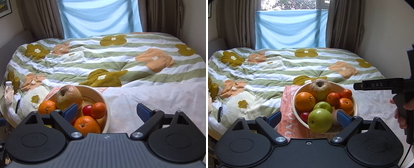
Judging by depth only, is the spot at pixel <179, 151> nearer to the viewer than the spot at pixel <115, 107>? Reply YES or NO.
YES

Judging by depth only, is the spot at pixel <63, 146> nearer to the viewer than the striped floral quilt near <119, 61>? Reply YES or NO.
YES

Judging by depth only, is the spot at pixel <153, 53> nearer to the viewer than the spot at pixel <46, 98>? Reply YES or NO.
NO

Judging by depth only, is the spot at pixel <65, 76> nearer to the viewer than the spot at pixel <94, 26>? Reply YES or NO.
YES

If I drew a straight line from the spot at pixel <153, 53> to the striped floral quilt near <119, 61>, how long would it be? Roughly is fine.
28 cm

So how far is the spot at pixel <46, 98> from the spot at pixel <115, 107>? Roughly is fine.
23 cm

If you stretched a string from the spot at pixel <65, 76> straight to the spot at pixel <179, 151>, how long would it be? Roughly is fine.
76 cm

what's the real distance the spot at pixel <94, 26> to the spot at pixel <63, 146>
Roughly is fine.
151 cm

